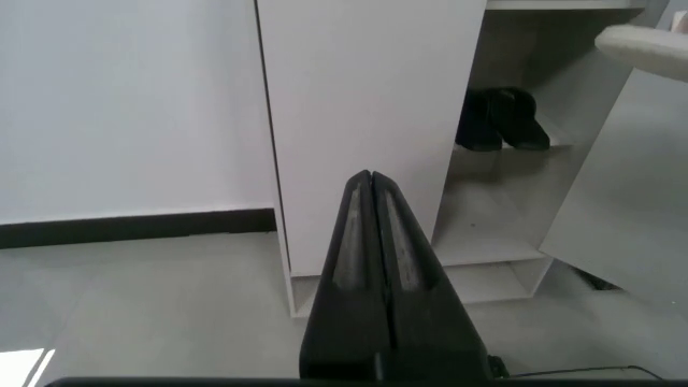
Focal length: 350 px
How far from the surface at (310,69) is the surface at (438,157)? Report lengths in millimeters. -> 202 mm
does the camera sit more than 300 mm from the surface at (455,165) -> Yep
What's the range from the camera to the surface at (573,159)? Report lengths in millimeters. -> 525 mm
The surface at (438,157) closer than the surface at (543,89)? -> Yep
